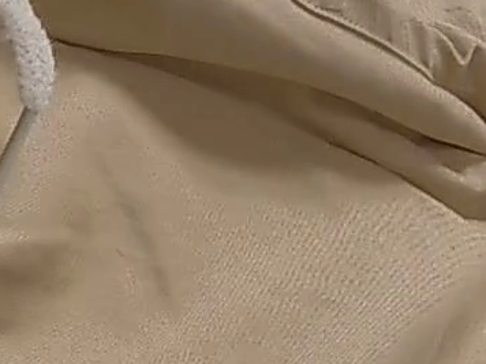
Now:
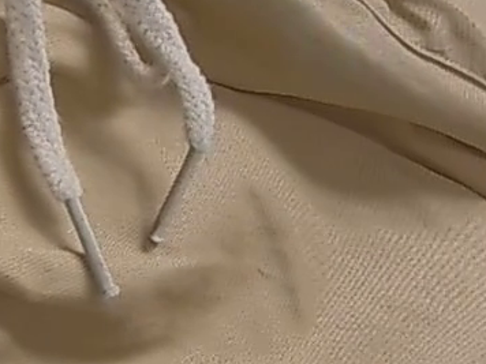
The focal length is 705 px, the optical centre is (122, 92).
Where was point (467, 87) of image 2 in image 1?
[367, 48]
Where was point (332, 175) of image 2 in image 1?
[212, 145]
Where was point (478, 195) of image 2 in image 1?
[385, 171]
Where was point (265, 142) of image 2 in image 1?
[134, 108]
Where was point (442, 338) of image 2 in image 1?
[350, 307]
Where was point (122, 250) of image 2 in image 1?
out of view
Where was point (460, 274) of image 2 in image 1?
[371, 239]
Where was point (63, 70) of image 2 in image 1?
out of view
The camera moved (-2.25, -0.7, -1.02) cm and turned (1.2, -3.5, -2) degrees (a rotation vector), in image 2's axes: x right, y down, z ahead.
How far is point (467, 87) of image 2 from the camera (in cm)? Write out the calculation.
In image 1: (367, 48)
Lens distortion: too large to triangulate
Depth ≈ 20.8 cm
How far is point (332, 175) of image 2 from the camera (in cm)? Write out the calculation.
In image 1: (212, 145)
Lens distortion: too large to triangulate
Depth ≈ 19.6 cm
